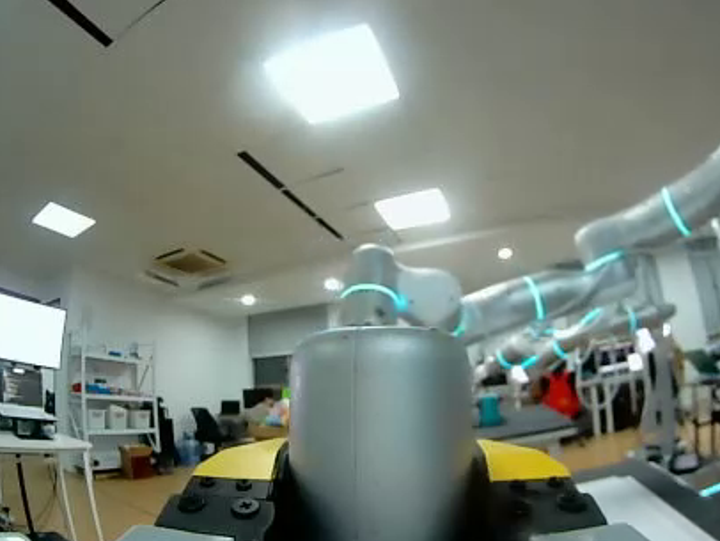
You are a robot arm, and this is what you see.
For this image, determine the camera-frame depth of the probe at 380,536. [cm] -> 7 centimetres
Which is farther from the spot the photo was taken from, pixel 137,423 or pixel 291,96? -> pixel 137,423
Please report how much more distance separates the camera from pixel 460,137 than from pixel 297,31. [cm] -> 91 centimetres
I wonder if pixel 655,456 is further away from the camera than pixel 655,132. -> no
